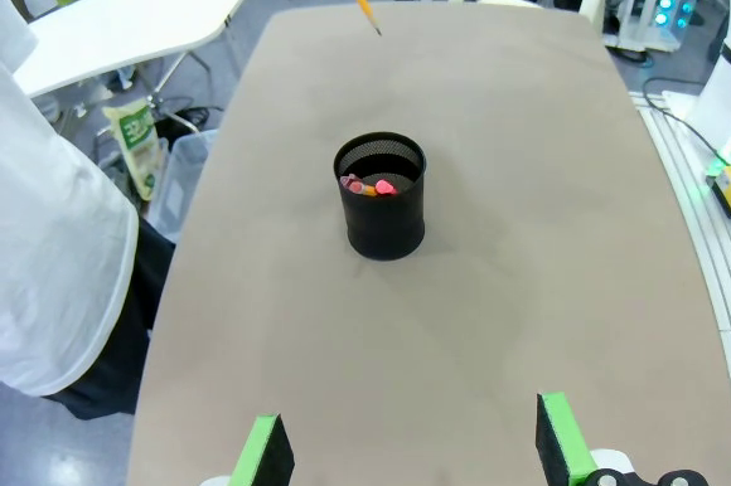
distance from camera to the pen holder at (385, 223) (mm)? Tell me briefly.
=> The pen holder at (385, 223) sits 409 mm from the camera.
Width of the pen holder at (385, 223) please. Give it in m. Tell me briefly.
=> The pen holder at (385, 223) has a width of 0.072 m.
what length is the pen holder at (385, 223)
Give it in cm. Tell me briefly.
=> In real life, the pen holder at (385, 223) is about 12.5 cm long.
